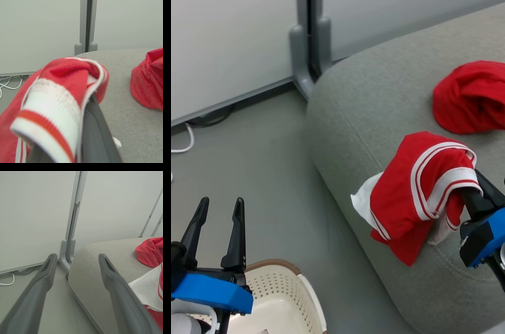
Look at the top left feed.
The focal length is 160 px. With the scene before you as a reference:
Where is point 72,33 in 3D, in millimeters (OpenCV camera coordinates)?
(-47, -233, 738)

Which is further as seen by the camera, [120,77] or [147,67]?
[120,77]

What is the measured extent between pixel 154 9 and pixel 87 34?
0.33 m

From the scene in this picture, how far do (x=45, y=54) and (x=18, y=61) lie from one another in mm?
146

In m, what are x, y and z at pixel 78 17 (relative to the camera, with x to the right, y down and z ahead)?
(-0.012, -0.295, 0.691)

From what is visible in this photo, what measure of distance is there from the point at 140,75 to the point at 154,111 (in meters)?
0.07

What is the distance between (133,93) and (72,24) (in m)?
0.51

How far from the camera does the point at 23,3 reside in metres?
0.62

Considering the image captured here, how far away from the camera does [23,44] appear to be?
0.74 m

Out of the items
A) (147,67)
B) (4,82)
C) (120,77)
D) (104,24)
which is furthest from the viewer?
(4,82)

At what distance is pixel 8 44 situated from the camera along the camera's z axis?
731mm

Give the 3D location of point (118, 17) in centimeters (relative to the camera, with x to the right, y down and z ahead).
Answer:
(17.0, -30.1, 71.4)

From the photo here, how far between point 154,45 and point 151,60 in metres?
0.64

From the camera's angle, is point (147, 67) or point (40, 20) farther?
point (40, 20)

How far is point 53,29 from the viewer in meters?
0.71

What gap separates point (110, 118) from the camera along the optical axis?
289 mm

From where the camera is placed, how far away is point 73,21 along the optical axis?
0.70m

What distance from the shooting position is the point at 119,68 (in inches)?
15.67

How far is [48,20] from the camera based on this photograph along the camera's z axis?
68.3cm

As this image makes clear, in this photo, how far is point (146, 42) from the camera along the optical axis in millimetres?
823

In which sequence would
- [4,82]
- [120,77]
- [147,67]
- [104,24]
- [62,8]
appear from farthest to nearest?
[4,82]
[104,24]
[62,8]
[120,77]
[147,67]

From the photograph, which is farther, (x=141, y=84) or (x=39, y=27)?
(x=39, y=27)

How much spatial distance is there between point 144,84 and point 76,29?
0.53m
